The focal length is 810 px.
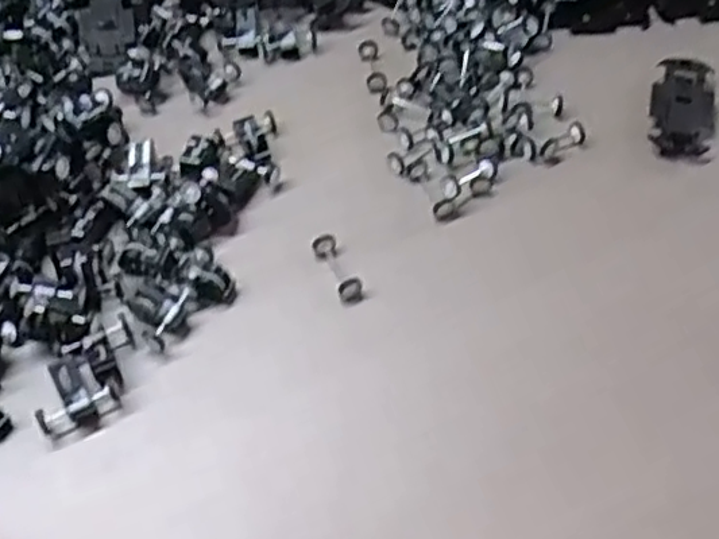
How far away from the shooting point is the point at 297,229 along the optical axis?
0.373 meters

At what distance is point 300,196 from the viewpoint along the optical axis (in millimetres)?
385

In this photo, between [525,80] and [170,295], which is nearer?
[170,295]

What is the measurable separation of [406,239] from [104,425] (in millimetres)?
152

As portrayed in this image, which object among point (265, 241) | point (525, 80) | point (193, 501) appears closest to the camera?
point (193, 501)

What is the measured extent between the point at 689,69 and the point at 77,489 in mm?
349

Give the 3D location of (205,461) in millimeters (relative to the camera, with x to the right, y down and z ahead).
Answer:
(-58, 73, 306)

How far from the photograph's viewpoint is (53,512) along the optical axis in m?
0.294

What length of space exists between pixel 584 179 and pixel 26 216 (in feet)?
0.847

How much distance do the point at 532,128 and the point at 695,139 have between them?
0.251ft

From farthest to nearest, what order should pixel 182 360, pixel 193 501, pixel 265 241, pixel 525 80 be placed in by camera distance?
pixel 525 80 → pixel 265 241 → pixel 182 360 → pixel 193 501

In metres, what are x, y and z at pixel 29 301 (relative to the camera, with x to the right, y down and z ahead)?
(-0.134, 0.013, 0.325)

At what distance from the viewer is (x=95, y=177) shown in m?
0.380

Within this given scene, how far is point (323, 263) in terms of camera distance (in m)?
0.361

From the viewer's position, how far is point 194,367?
33.4 centimetres

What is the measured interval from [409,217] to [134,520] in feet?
0.577

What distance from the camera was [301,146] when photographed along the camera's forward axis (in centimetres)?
40.3

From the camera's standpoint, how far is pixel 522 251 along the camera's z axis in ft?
1.198

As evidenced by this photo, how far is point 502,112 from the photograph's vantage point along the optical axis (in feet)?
1.339

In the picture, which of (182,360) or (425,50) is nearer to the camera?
(182,360)

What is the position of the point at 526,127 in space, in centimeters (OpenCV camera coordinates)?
(8.1, -6.9, 39.8)

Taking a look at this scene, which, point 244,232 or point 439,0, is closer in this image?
point 244,232

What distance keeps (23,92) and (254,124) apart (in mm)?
110
